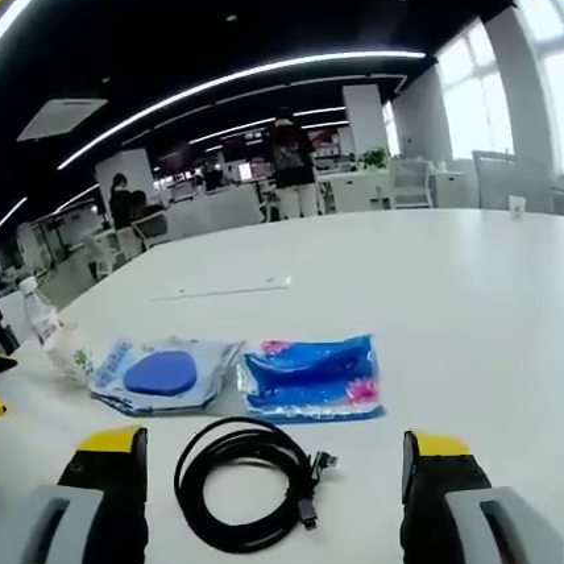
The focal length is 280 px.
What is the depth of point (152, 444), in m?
0.24
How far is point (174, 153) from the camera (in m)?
3.13
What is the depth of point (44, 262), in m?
3.90
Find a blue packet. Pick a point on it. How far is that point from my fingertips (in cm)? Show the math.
Where the fingertips would meet: at (295, 424), depth ~ 12.8 cm
Blue packet: at (293, 382), depth ~ 26.5 cm
Forward = object depth - fingertip depth = 26.5 - 12.8 = 13.7 cm
Right of the fingertips ~ 0.9 cm
Down from the fingertips ~ 1.4 cm
Straight-line distance = sqrt(forward**2 + right**2 + down**2) = sqrt(13.7**2 + 0.9**2 + 1.4**2) = 13.8 cm
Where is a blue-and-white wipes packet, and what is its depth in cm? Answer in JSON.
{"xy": [214, 359], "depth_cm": 32.6}
